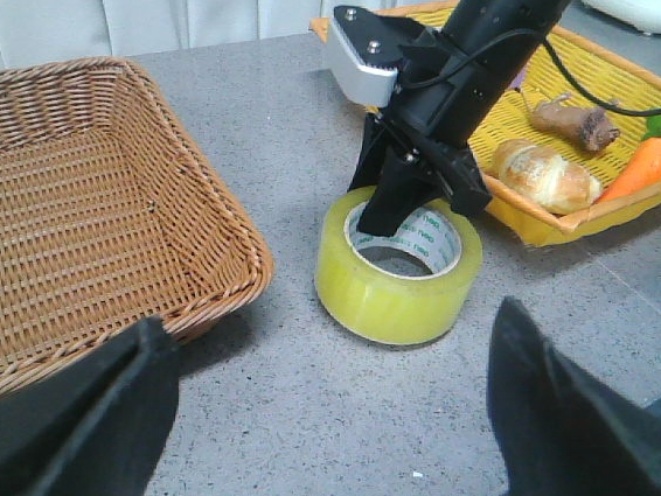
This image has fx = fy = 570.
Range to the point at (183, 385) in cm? 36.3
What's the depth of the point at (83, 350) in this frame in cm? 30.0
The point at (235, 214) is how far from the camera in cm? 38.6
